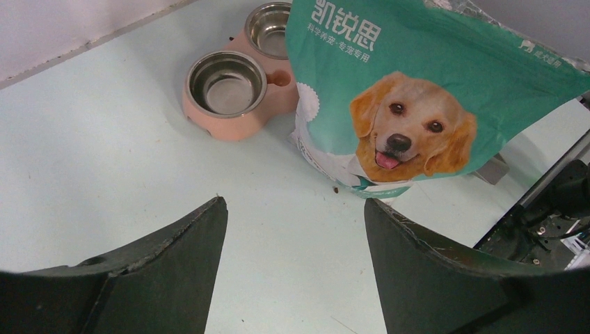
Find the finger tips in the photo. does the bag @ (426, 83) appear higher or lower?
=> higher
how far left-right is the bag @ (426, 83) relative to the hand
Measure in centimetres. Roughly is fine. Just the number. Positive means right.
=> 11
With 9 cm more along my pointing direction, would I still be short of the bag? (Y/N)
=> Y
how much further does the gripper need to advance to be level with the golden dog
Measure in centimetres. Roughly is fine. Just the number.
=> 12
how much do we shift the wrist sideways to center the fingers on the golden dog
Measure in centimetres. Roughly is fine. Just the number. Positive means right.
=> 11
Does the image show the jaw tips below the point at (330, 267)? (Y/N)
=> N
